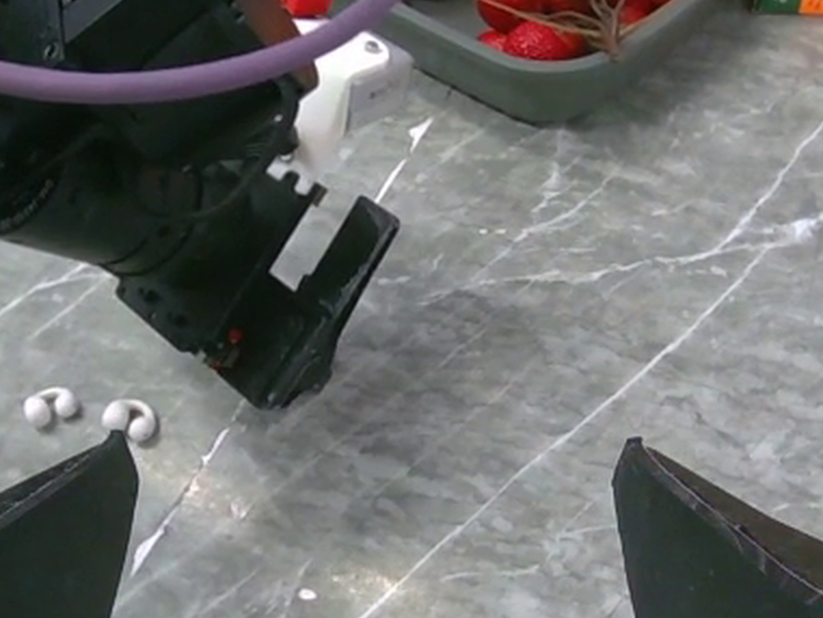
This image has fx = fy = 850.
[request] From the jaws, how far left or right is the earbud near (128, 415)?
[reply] left 142 mm
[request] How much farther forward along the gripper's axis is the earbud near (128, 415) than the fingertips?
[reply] roughly 185 mm
